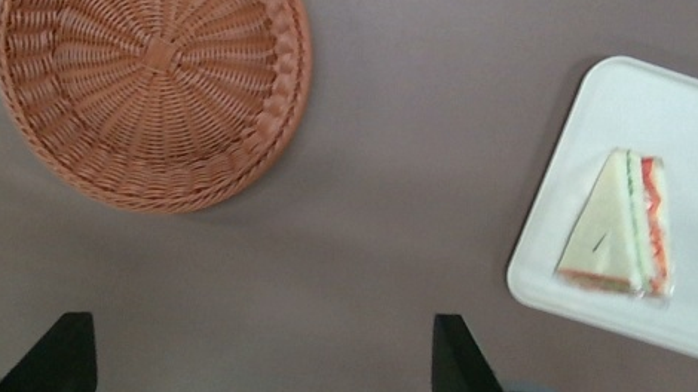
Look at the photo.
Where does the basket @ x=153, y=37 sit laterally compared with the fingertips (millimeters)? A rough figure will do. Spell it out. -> left: one hundred forty millimetres
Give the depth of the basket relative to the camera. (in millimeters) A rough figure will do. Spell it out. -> five hundred sixty-two millimetres
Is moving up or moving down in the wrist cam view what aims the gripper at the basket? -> up
